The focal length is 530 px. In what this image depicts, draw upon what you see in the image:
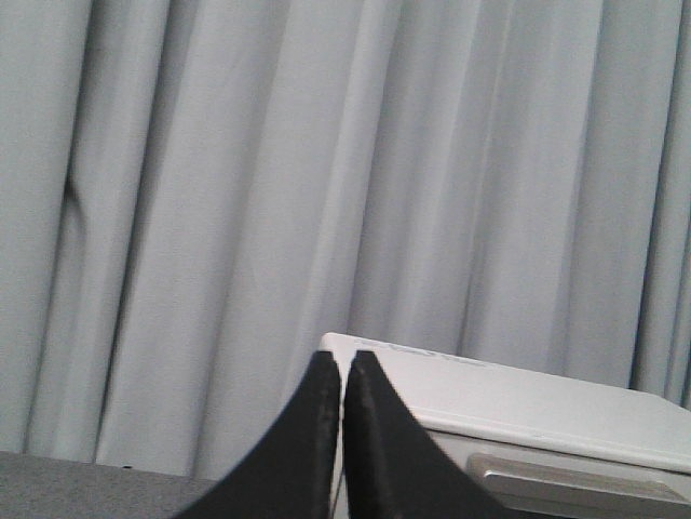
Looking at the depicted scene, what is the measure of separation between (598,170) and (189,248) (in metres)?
0.52

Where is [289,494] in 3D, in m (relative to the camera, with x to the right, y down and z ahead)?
(-0.007, 0.030, 0.062)

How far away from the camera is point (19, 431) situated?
1.857 feet

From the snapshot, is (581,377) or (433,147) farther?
(581,377)

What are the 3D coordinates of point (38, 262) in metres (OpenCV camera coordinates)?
(-0.325, 0.028, 0.563)

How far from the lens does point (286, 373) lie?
0.61 metres

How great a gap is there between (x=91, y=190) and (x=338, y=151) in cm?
27.3

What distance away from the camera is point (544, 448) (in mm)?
329

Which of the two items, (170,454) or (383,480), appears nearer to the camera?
(383,480)

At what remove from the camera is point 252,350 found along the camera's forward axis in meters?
0.61

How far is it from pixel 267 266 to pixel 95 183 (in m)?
0.20

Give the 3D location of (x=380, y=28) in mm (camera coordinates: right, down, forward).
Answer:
(39, -238, 613)

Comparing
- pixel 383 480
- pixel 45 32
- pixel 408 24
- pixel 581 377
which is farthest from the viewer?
pixel 581 377

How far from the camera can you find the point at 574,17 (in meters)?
0.65

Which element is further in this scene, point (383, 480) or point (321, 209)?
point (321, 209)

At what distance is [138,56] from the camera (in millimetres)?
569

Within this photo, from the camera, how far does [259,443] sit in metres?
0.07

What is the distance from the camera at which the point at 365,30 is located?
610mm

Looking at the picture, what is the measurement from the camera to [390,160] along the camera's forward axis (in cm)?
64.7

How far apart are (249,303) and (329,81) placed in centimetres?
27.2

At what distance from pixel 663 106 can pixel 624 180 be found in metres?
0.11

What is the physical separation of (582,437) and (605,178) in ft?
1.43

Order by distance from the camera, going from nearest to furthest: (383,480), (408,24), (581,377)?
(383,480), (408,24), (581,377)
